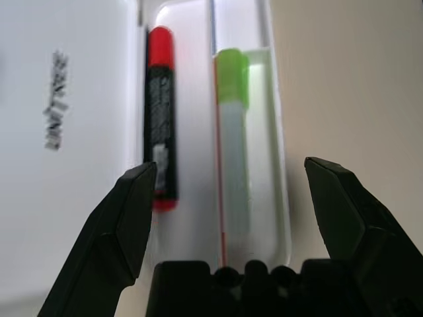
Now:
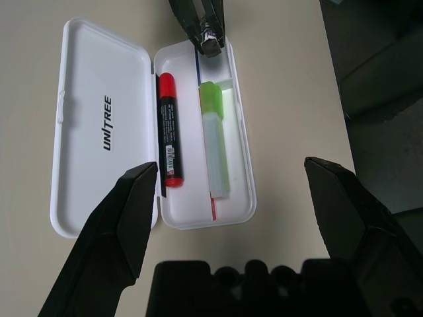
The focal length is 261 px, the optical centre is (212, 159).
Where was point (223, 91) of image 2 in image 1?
[252, 66]
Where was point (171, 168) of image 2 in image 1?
[161, 183]
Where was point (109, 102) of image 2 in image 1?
[63, 64]
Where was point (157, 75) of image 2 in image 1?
[148, 29]
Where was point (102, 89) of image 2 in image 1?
[50, 41]
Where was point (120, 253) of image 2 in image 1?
on the gripper
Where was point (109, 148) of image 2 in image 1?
[57, 144]
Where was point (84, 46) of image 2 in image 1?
out of view
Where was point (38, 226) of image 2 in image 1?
out of view
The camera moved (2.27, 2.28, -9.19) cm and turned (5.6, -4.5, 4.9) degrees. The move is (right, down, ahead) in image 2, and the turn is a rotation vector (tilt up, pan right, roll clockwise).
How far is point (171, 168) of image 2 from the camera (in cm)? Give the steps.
Same point in image 1: (161, 183)
Lens distortion: small
With the camera's turn undone = (161, 183) rotated by (-5.6, 4.5, -4.9) degrees = (185, 212)
Disparity in y = 212 - 168 = 44 px
Pixels from centre = 212 - 159 = 53 px
Depth = (focal length * move down - pixels from centre * move ahead) / disparity = (261 * 2.28 - 53 * (-9.19)) / 44 = (595.08 - (-487.07)) / 44 = 1082.15 / 44 = 24.6 cm
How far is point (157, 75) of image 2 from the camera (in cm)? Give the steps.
Same point in image 1: (148, 29)
Lens distortion: small
With the camera's turn undone = (148, 29) rotated by (-5.6, 4.5, -4.9) degrees = (162, 66)
Disparity in y = 66 - 75 = -9 px, too small to triangulate
Estimated depth ≈ 28.6 cm
